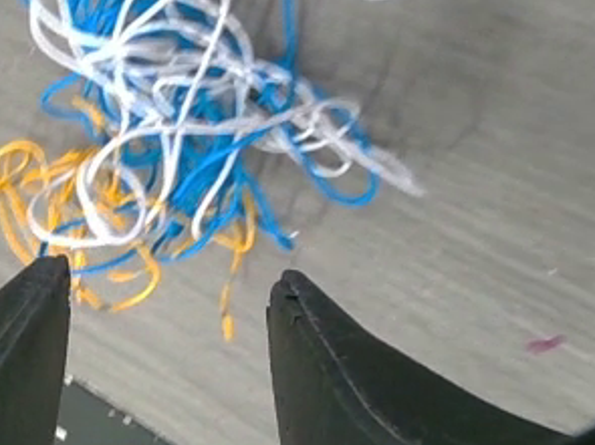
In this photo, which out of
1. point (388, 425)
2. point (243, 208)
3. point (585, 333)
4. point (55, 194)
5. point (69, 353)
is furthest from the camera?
point (69, 353)

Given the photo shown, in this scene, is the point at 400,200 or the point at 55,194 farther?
the point at 55,194

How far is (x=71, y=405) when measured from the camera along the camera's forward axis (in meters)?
0.325

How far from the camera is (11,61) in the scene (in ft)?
0.915

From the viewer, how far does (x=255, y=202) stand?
0.845ft

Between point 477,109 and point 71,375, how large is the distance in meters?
0.195

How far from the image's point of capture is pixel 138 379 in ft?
1.001

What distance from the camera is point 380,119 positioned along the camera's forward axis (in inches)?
9.20

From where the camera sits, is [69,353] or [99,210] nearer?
[99,210]

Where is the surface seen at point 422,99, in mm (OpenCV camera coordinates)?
(34, -35, 227)

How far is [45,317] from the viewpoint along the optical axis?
120mm

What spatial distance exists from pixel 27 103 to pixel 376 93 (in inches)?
5.23

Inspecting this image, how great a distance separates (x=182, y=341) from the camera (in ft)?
0.952

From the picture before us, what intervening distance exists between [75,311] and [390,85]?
15.6 centimetres

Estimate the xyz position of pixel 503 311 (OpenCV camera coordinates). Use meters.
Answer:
(0.058, 0.025, 0.239)

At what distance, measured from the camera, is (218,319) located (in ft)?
0.918

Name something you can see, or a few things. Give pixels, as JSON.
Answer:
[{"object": "cables", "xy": [160, 105]}]

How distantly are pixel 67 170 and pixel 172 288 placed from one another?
58 mm
